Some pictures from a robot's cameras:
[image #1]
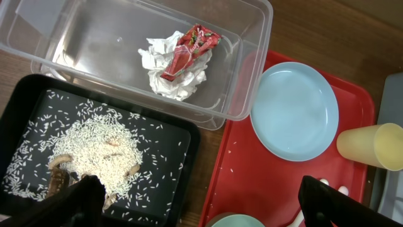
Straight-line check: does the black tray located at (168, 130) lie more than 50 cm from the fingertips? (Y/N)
N

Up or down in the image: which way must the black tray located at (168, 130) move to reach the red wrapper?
up

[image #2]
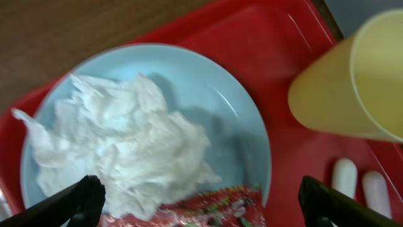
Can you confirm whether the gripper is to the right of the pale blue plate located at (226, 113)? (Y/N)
N

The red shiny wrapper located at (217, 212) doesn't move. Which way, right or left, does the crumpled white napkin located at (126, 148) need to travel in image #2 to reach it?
right

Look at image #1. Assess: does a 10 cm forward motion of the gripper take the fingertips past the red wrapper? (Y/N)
N

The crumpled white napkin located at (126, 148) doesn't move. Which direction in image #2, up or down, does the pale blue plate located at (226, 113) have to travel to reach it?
down

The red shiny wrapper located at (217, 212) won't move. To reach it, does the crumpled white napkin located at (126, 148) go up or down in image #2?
down

